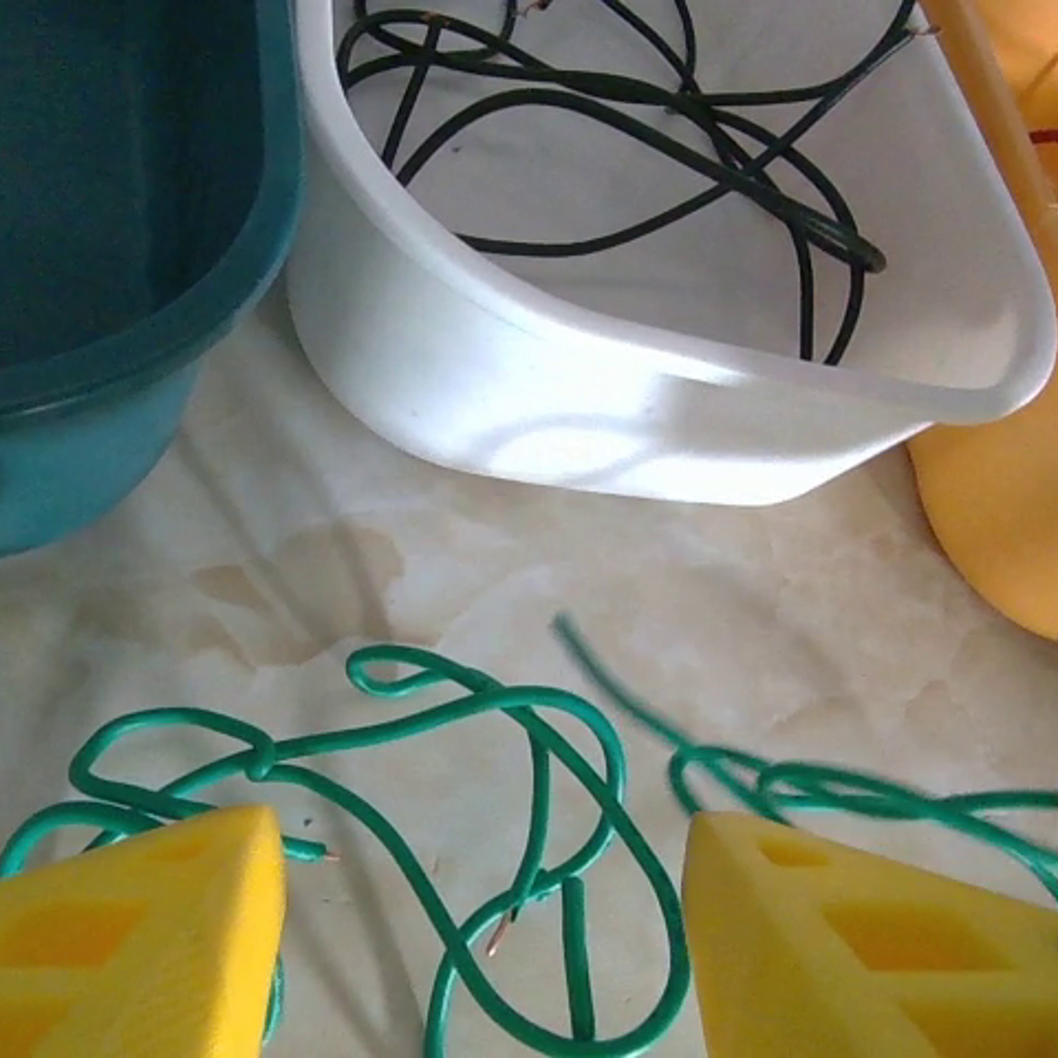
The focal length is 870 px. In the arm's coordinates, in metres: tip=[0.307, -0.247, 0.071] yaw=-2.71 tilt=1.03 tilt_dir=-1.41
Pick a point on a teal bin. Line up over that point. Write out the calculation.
Teal bin: at (7, 419)
Where the gripper would land: (337, 907)
Error right in the picture ≈ -0.056 m
Error up in the picture ≈ 0.037 m
Picture right, in the arm's axes = (cos(yaw), sin(yaw)) = (cos(-2.71), sin(-2.71)) = (-0.908, -0.418)
Picture up, in the arm's axes = (-sin(yaw), cos(yaw)) = (0.418, -0.908)
Move = error right × picture right + error up × picture up = -0.056 × (-0.908, -0.418) + 0.037 × (0.418, -0.908) = (0.066, -0.010) m
New position = tip + move = (0.307, -0.247) + (0.066, -0.010) = (0.373, -0.257) m
Distance to move = √(0.066² + (-0.010)²) = 0.067 m
Lined up already (within 0.02 m)? 0.067 ≥ 0.02, so no
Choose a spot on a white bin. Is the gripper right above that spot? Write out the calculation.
White bin: at (668, 430)
Where the gripper would land: (337, 907)
Error right in the picture ≈ 0.043 m
Error up in the picture ≈ 0.079 m
Picture right, in the arm's axes = (cos(yaw), sin(yaw)) = (cos(-2.71), sin(-2.71)) = (-0.908, -0.418)
Picture up, in the arm's axes = (-sin(yaw), cos(yaw)) = (0.418, -0.908)
Move = error right × picture right + error up × picture up = 0.043 × (-0.908, -0.418) + 0.079 × (0.418, -0.908) = (-0.006, -0.090) m
New position = tip + move = (0.307, -0.247) + (-0.006, -0.090) = (0.301, -0.337) m
Distance to move = √((-0.006)² + (-0.090)²) = 0.090 m
Lined up (within 0.02 m)? 0.090 ≥ 0.02, so no
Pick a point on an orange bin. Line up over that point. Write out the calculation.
Orange bin: at (1043, 530)
Where the gripper would land: (337, 907)
Error right in the picture ≈ 0.152 m
Error up in the picture ≈ 0.086 m
Picture right, in the arm's axes = (cos(yaw), sin(yaw)) = (cos(-2.71), sin(-2.71)) = (-0.908, -0.418)
Picture up, in the arm's axes = (-sin(yaw), cos(yaw)) = (0.418, -0.908)
Move = error right × picture right + error up × picture up = 0.152 × (-0.908, -0.418) + 0.086 × (0.418, -0.908) = (-0.102, -0.142) m
New position = tip + move = (0.307, -0.247) + (-0.102, -0.142) = (0.205, -0.389) m
Distance to move = √((-0.102)² + (-0.142)²) = 0.175 m
Lined up already (within 0.02 m)? 0.175 ≥ 0.02, so no
